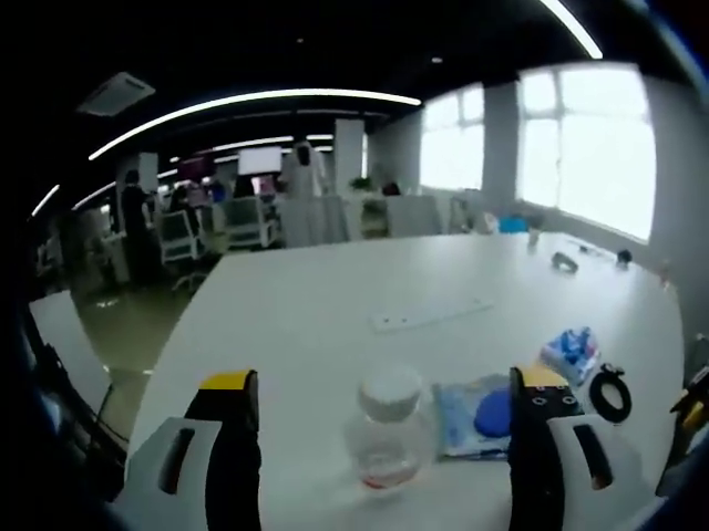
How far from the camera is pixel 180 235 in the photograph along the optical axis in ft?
5.768

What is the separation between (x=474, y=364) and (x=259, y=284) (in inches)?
21.79

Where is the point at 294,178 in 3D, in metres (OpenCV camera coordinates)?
(-0.901, -1.013, 2.293)

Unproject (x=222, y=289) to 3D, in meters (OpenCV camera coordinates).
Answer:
(-0.431, 0.047, 0.550)

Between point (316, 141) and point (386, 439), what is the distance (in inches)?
248.36

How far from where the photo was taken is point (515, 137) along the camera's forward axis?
213.8 cm

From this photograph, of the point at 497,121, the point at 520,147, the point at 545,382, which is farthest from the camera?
the point at 497,121

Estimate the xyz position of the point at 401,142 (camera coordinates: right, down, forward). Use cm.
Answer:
(52.8, -285.1, 458.4)

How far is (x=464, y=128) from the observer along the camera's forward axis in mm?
2909

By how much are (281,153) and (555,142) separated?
3347 mm

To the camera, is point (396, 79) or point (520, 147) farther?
point (396, 79)

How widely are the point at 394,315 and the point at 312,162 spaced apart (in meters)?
2.328

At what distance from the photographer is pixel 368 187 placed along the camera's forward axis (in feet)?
11.339

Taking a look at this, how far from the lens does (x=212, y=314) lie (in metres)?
0.436

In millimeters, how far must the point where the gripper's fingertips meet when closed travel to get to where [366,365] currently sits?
238

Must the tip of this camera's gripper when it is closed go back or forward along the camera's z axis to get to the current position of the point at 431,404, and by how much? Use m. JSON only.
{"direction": "forward", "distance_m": 0.147}

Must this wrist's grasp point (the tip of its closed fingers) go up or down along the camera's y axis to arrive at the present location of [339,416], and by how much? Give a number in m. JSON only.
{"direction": "down", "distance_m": 0.130}

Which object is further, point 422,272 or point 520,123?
point 520,123

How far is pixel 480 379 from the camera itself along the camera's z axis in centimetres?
28.5

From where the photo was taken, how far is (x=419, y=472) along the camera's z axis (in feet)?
0.589

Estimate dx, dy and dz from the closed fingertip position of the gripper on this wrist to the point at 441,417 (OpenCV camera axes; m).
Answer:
(0.077, 0.118, 0.104)

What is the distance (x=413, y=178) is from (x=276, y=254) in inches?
165.78

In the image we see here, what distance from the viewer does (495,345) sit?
375 mm

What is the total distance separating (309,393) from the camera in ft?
0.935

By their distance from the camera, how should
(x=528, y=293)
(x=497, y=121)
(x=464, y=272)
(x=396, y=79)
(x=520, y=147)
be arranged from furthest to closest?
(x=396, y=79) > (x=497, y=121) > (x=520, y=147) > (x=464, y=272) > (x=528, y=293)

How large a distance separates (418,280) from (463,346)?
0.914 ft

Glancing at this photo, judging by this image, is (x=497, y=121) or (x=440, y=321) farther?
(x=497, y=121)
